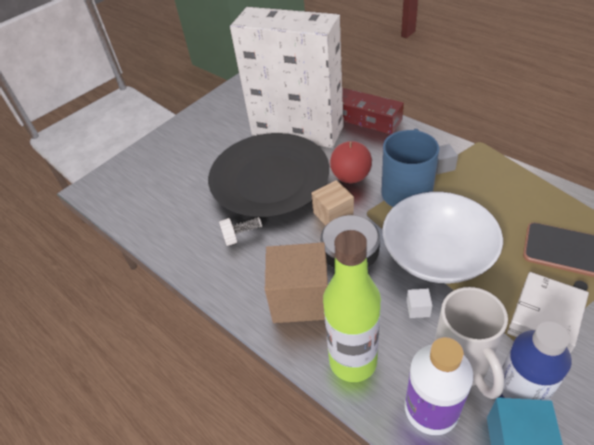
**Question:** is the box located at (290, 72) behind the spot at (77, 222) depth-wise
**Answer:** No

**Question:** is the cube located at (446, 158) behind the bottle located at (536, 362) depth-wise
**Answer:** Yes

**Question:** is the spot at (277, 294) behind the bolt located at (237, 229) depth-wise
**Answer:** No

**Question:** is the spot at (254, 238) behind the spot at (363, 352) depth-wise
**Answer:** Yes

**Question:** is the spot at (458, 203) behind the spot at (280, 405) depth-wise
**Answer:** No

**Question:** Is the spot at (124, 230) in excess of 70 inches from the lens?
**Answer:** No

